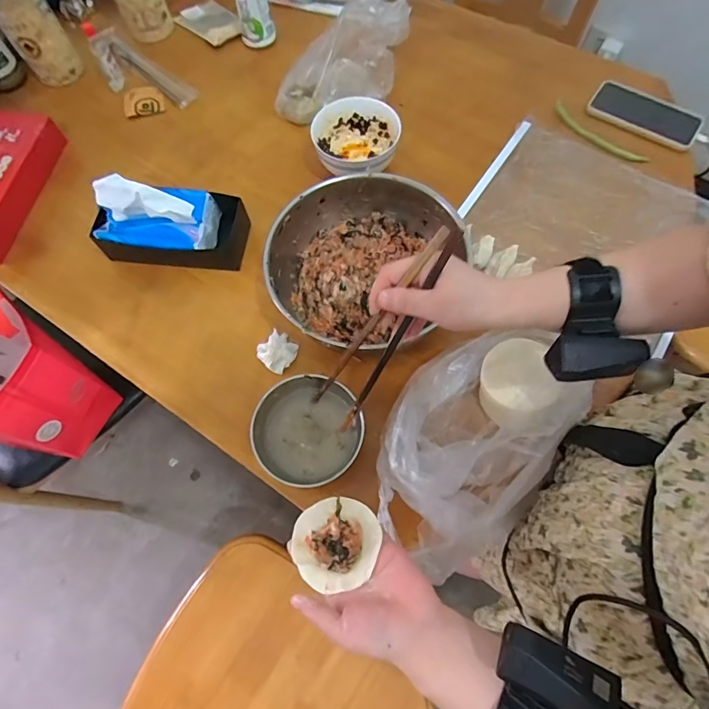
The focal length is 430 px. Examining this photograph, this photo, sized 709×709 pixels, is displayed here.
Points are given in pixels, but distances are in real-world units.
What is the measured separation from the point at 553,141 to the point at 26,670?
5.415 feet

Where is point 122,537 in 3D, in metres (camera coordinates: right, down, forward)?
(-0.636, 0.503, 1.190)

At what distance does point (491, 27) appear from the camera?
0.781 metres

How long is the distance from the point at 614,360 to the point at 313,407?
300mm

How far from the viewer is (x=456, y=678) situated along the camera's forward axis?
11.68 inches

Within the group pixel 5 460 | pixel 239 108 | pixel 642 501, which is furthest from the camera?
pixel 5 460

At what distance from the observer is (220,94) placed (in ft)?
2.314

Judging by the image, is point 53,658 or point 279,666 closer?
point 279,666

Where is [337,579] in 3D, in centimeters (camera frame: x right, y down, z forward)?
(-1.5, 19.2, 37.0)

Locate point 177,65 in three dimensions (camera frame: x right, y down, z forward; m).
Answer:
(-0.304, -0.496, 0.744)

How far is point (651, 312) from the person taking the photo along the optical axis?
0.331 meters

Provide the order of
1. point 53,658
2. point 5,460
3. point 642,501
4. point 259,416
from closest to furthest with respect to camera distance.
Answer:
point 642,501, point 259,416, point 5,460, point 53,658

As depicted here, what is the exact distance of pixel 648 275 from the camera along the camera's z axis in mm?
324

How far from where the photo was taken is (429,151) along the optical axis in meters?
0.685

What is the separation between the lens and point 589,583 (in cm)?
38.6

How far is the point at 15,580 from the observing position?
115.8cm

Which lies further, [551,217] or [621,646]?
[551,217]

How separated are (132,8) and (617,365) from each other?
3.014ft

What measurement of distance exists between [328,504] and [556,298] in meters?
0.257

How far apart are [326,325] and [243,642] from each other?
0.547 meters

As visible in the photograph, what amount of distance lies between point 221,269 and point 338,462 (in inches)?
12.42

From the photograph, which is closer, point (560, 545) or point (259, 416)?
point (560, 545)

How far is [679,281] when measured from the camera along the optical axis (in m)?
0.314
